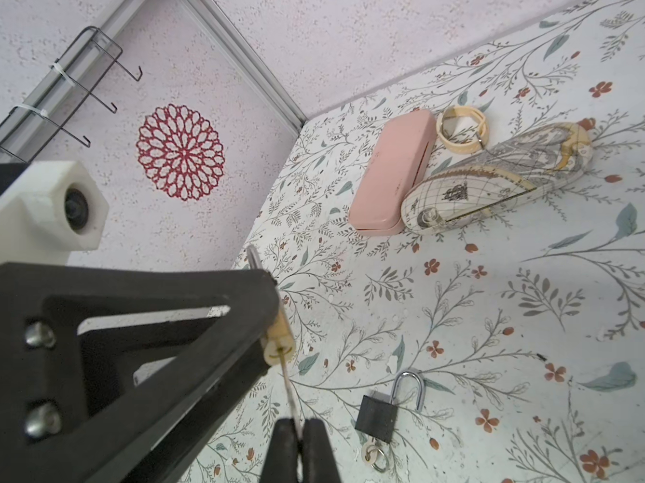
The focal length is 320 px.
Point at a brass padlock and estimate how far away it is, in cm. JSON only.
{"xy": [278, 343], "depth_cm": 10.6}
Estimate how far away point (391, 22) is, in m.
0.52
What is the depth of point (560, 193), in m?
0.28
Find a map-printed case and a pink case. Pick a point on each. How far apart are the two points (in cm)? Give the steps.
Map-printed case: pixel (497, 177), depth ≈ 28.1 cm
Pink case: pixel (390, 172), depth ≈ 39.2 cm
Gap in the image plane ≈ 6.9 cm
Depth gap = 39.2 - 28.1 = 11.1 cm
Distance = √(gap in the image plane² + depth gap²) = √(6.9² + 11.1²) = 13.1 cm
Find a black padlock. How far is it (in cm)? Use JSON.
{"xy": [377, 418], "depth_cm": 27.4}
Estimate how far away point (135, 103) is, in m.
0.57
